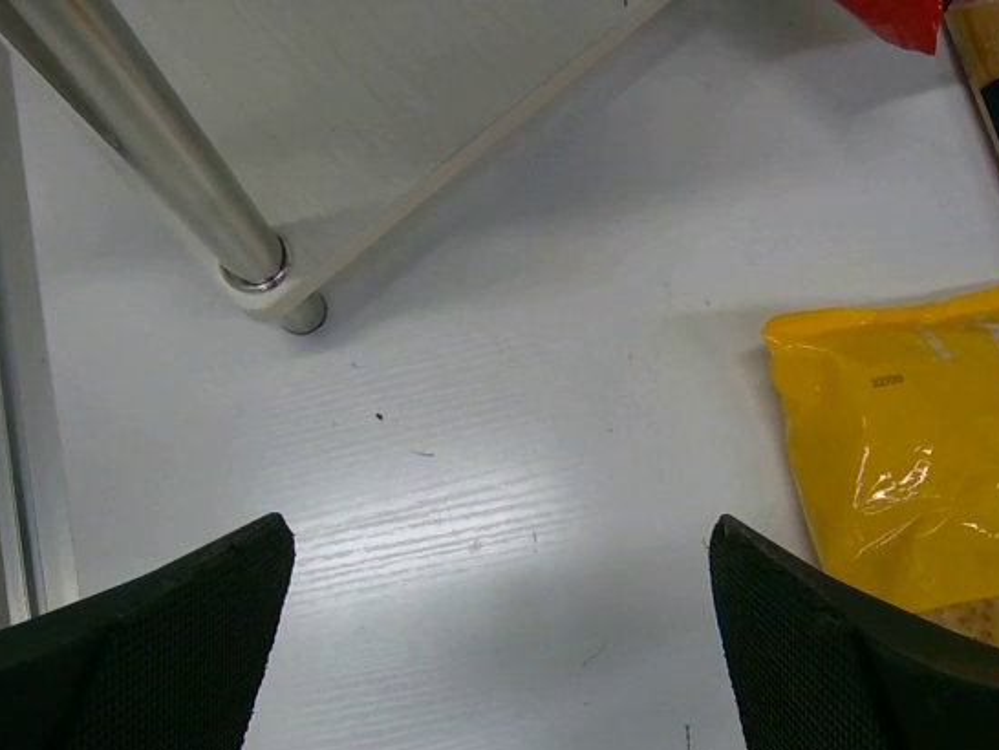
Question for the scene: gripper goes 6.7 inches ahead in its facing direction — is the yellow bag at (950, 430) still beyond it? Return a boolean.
False
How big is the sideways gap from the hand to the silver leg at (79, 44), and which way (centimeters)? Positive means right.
-9.8
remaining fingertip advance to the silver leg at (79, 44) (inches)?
3.7
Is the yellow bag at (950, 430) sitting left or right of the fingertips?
right
